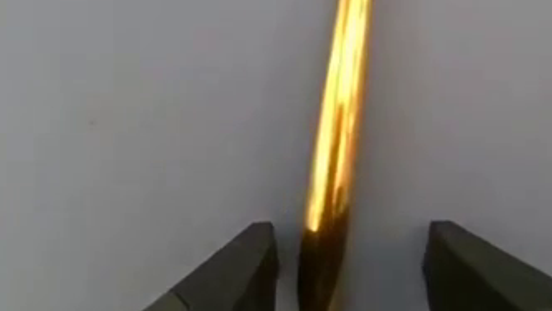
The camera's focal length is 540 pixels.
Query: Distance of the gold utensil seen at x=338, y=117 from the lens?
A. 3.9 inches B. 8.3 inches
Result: A
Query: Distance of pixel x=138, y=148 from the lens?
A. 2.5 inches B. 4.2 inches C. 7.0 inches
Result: B
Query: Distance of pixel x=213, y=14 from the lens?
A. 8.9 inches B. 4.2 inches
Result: B
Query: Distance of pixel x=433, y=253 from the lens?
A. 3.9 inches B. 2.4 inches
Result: A
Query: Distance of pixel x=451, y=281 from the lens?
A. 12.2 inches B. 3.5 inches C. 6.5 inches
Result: B
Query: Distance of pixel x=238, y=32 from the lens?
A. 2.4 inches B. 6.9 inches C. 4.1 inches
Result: C
